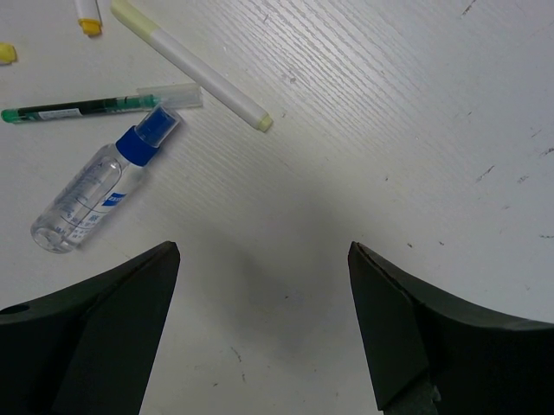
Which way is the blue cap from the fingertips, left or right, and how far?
Left: 82 millimetres
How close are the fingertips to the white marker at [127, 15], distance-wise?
181 millimetres
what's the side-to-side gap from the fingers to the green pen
Left: 56 millimetres
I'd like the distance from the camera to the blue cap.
214 millimetres
